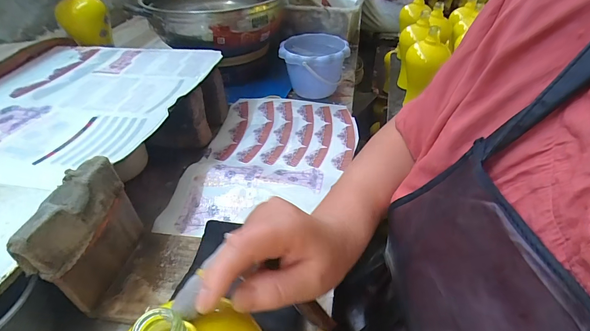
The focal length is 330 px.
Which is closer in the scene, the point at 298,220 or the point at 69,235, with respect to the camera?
the point at 298,220

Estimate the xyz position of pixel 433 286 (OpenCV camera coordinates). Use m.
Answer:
(0.099, 0.086, 0.230)

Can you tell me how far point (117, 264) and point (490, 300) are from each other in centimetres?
40.1

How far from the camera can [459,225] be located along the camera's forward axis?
218mm

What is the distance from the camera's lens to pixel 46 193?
1.239ft

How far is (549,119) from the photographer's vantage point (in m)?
0.19

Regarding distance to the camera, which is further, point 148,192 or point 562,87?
point 148,192

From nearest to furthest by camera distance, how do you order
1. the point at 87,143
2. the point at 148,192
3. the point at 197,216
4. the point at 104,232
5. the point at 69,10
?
the point at 104,232, the point at 87,143, the point at 197,216, the point at 148,192, the point at 69,10

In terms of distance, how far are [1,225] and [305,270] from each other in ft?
1.06

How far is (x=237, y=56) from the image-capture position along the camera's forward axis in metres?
0.77

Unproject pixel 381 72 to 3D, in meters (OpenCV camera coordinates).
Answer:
(0.427, -0.456, 1.585)

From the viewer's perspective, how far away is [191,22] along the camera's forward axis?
667 mm

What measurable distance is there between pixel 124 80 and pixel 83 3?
32.5 cm

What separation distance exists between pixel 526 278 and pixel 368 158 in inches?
8.25

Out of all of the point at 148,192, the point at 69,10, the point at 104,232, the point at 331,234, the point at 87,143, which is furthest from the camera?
the point at 69,10

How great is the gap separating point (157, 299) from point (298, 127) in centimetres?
41.3

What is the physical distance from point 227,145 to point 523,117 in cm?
52.5

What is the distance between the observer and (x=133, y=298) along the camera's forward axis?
392mm

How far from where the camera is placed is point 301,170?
1.876ft

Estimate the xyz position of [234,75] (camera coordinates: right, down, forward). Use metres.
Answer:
(-0.151, -0.225, 0.823)

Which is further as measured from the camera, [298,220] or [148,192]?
[148,192]

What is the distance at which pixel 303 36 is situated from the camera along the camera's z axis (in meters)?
0.79

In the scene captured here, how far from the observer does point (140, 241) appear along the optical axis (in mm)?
453
